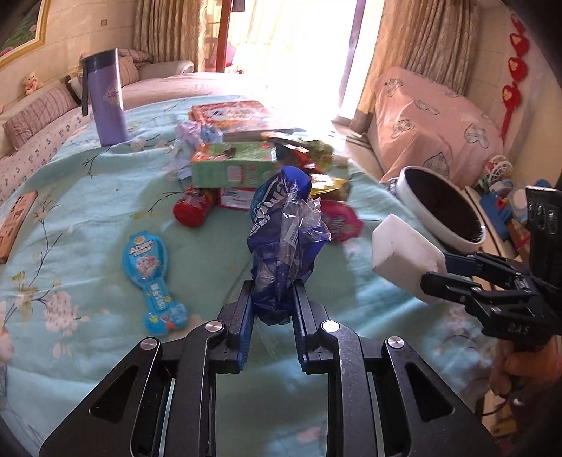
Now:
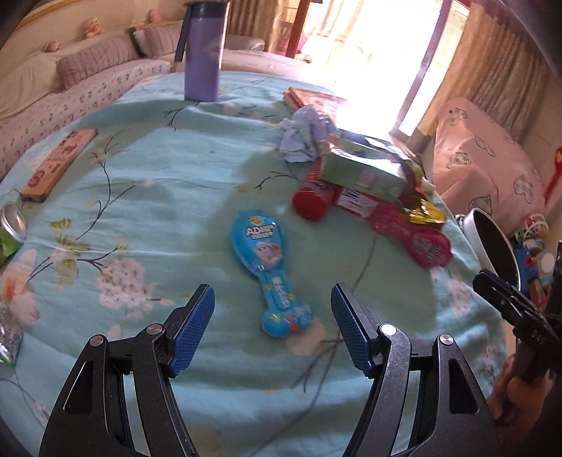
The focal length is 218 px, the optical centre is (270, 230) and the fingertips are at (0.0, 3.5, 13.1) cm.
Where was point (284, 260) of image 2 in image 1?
[162, 268]
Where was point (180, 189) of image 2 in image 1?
[92, 228]
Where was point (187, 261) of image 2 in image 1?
[95, 285]
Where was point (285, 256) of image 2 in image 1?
[163, 265]
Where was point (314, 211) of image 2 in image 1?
[190, 219]
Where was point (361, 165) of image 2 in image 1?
[223, 162]
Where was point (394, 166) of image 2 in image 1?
[265, 151]
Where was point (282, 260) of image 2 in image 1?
[158, 268]
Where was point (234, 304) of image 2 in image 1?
[128, 312]
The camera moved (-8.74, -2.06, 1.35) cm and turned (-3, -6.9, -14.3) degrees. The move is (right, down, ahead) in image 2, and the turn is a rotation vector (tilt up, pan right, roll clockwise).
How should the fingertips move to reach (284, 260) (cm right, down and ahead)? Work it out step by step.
Match in image 1: (162, 268)
Lens distortion: too large to triangulate
Estimated depth ≈ 16.7 cm
Right of the camera = (x - centre x) * depth / focal length = (284 - 270) * 16.7 / 218 = 1.1 cm
Down from the camera = (y - centre y) * depth / focal length = (260 - 230) * 16.7 / 218 = 2.3 cm
From the fingertips = (right, down, depth) - fingertips = (1.1, 2.3, 16.7) - (0.0, 3.5, 13.1) = (1.1, -1.2, 3.6) cm
Between the fingers? no
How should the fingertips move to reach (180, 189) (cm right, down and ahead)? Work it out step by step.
Match in image 1: (92, 228)
Lens distortion: too large to triangulate
Estimated depth ≈ 19.9 cm
Right of the camera ≈ -8.9 cm
Down from the camera ≈ -4.1 cm
From the fingertips = (right, down, depth) - fingertips = (-8.9, -4.1, 19.9) - (0.0, 3.5, 13.1) = (-8.9, -7.6, 6.8) cm
Between the fingers? no
